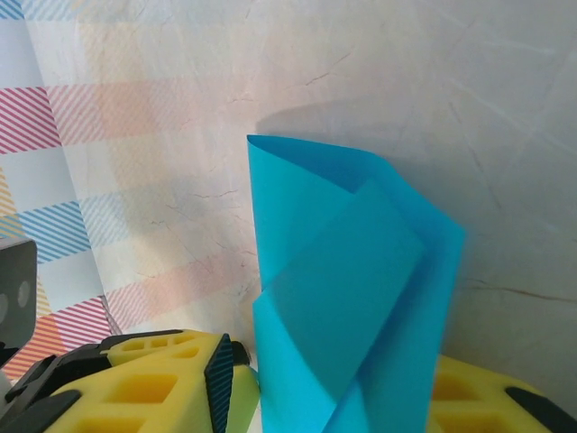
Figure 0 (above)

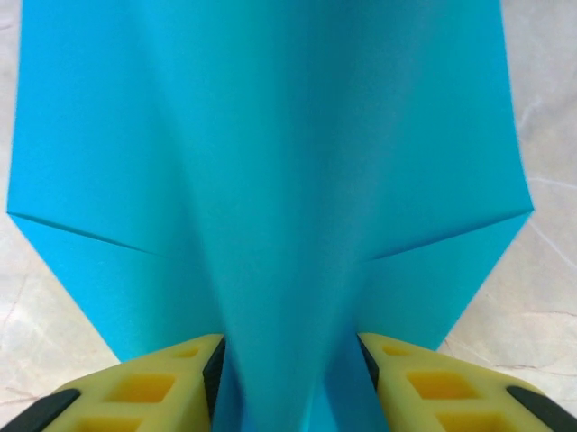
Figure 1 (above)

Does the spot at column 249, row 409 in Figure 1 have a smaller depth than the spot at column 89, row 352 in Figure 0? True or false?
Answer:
true
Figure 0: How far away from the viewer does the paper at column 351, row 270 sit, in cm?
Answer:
7.6 cm
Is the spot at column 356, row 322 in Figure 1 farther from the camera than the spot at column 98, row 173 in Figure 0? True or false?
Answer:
false
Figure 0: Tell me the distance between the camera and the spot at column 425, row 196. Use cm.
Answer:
7.7 cm
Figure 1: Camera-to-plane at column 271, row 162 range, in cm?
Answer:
7.1 cm
